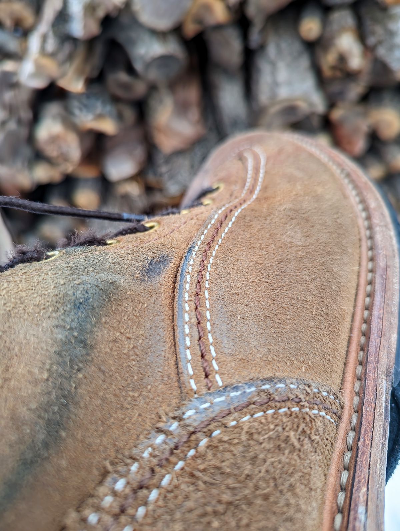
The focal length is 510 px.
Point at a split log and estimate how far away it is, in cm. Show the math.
Location: (283, 76)
Endpoints: (280, 17), (287, 124)
Span in the image = sqrt((287 - 280)^2 + (124 - 17)^2) = 107 px
True span ≈ 19.0 cm
Distance from the camera = focal length * true span / span in the image = 510 * 19.0 / 107 = 90.6 cm
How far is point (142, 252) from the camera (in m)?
0.538
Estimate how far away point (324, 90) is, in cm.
92.3
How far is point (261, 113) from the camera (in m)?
0.948
